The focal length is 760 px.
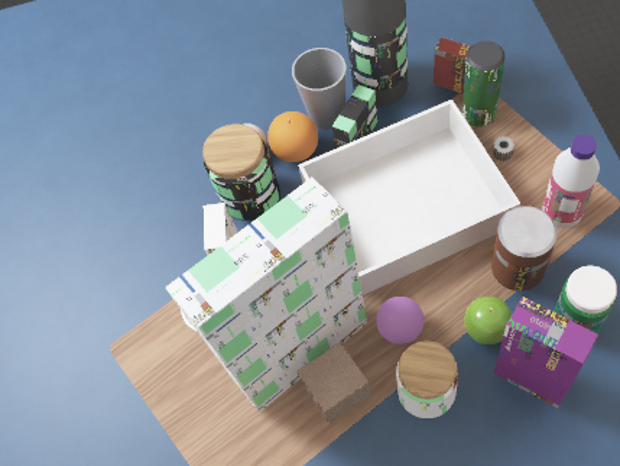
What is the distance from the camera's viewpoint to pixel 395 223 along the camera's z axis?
108.8 cm

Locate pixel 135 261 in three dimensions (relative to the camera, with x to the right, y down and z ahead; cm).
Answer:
(-25.3, 4.2, 112.1)

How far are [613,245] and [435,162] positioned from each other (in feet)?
0.929

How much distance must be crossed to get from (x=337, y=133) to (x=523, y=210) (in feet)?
0.991

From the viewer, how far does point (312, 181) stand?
785 millimetres

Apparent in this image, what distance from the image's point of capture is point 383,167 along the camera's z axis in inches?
44.78

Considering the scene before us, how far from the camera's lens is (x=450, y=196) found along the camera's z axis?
1098 millimetres

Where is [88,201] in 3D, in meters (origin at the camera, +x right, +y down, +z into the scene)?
(-0.334, -0.046, 1.182)

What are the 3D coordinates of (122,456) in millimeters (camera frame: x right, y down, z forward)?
(-242, 289, 982)

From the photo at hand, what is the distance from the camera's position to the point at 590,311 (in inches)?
35.00

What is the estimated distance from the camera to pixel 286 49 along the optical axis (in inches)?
50.31

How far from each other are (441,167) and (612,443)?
0.459 meters

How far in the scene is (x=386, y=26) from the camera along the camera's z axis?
41.34 inches

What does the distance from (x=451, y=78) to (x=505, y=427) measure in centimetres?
54.0

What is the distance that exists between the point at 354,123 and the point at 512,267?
1.025 ft

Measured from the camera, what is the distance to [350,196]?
1121 millimetres

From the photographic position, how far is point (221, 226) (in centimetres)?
102.1
